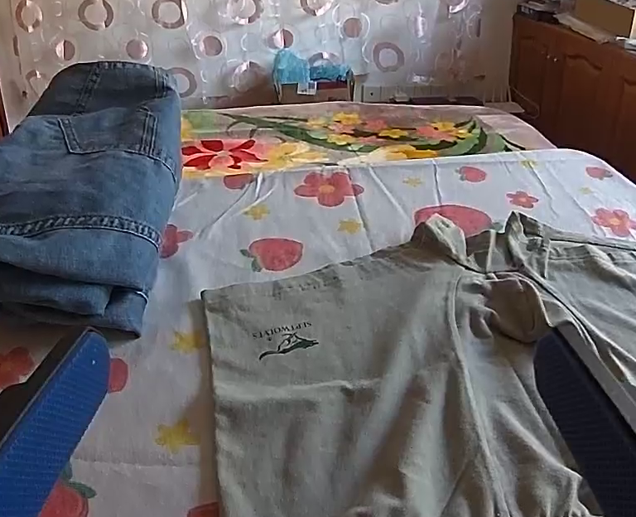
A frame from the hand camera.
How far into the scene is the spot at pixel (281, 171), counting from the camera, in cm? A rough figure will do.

58 cm, roughly.

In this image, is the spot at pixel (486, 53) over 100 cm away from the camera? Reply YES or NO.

YES

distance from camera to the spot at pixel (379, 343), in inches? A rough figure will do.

Estimated at 14 in.

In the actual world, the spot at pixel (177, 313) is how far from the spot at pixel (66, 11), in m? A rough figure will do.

Straight line: 2.14 m.

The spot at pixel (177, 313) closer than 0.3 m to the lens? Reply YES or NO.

NO

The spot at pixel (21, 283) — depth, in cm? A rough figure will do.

Its depth is about 31 cm.

